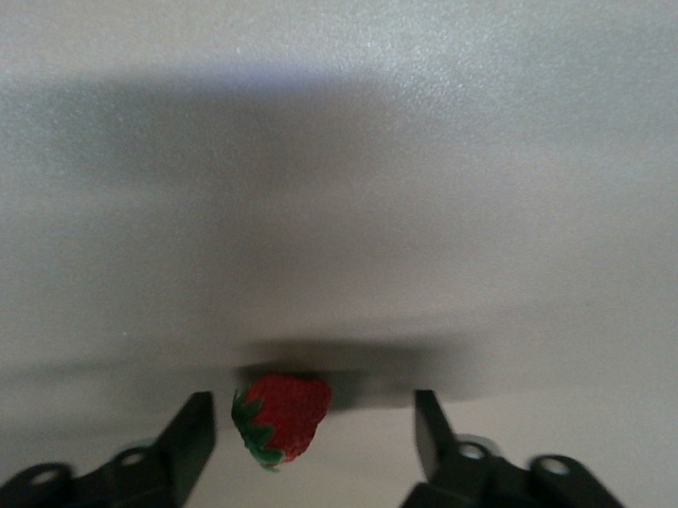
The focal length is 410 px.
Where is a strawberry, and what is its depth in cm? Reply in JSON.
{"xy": [277, 415], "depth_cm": 14.1}
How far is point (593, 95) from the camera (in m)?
0.125
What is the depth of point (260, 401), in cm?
14.3
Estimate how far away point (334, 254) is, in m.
0.143
